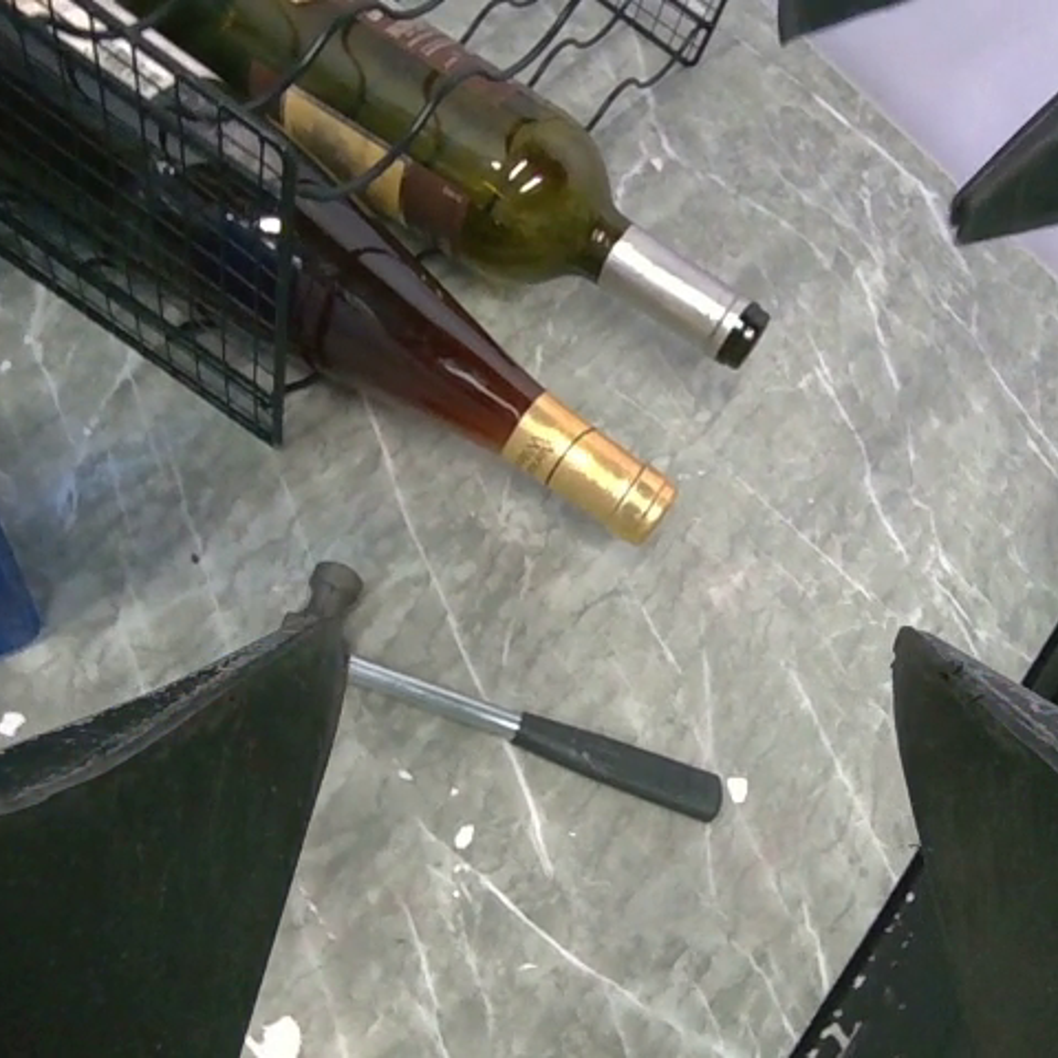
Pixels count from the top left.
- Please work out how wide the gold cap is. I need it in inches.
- ~1.1 inches
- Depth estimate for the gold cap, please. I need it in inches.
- ~13.6 inches
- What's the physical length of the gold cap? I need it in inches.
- ~2.4 inches
